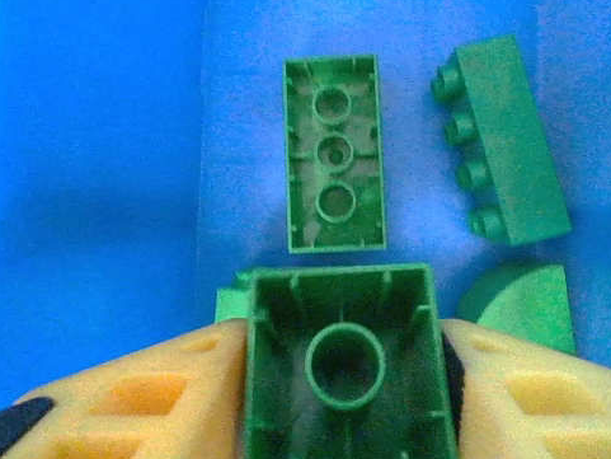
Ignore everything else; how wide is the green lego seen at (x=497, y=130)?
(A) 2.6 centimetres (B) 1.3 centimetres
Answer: A
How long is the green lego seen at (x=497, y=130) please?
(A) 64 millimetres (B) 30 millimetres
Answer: A
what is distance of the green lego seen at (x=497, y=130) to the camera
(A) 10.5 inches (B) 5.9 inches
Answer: B
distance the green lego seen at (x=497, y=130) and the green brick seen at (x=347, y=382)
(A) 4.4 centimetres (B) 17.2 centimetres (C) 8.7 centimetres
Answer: C
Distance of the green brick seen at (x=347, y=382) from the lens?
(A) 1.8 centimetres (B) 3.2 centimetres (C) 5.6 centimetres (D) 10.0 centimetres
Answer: D
